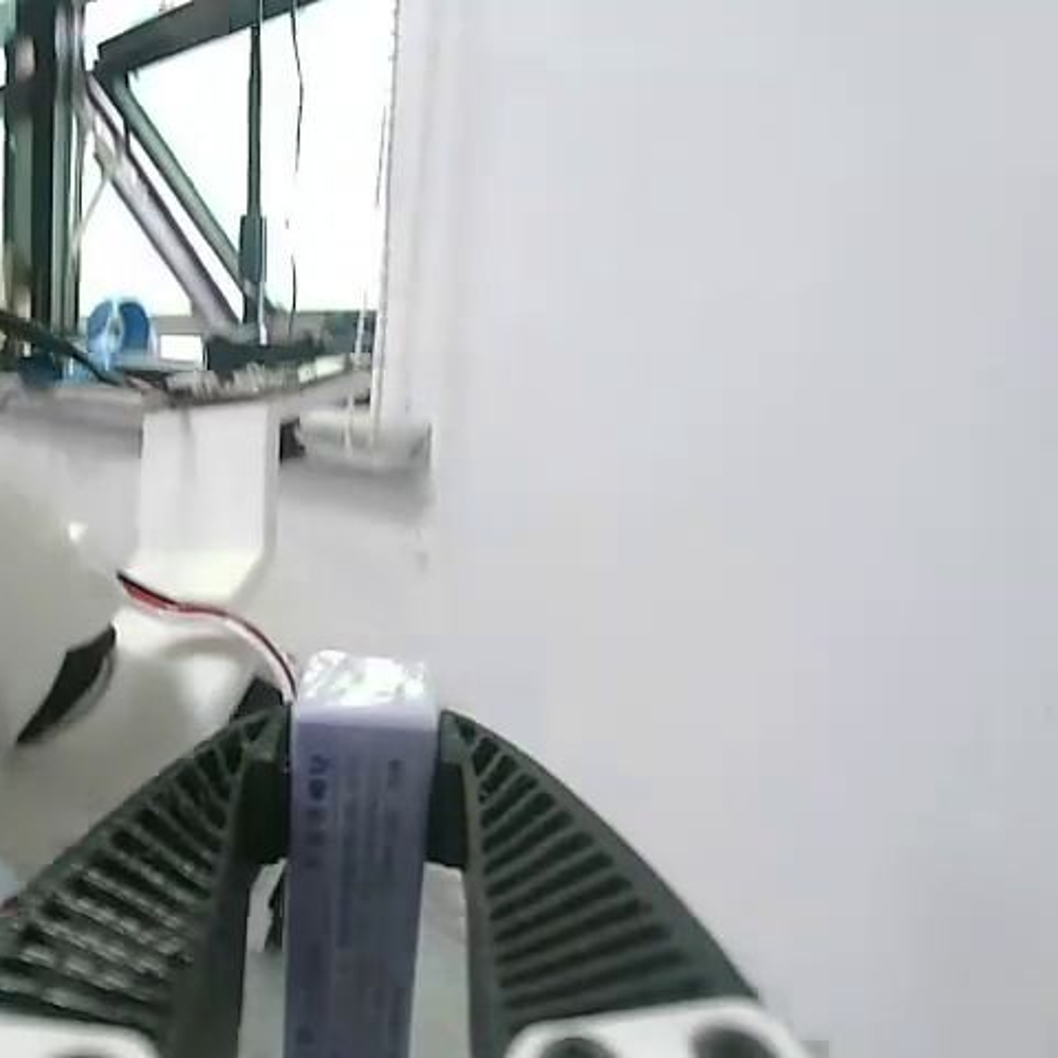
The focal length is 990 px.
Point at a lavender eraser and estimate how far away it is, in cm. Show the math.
Position in the image: (358, 884)
Edges: (289, 853), (423, 861)
Apparent size = sqrt((423 - 289)^2 + (861 - 853)^2) = 134 px
Real size: about 1.7 cm
Depth = focal length * real size / apparent size = 990 * 1.7 / 134 = 12.6 cm
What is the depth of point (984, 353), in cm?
42.7
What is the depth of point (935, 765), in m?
0.449
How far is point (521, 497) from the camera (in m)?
0.626
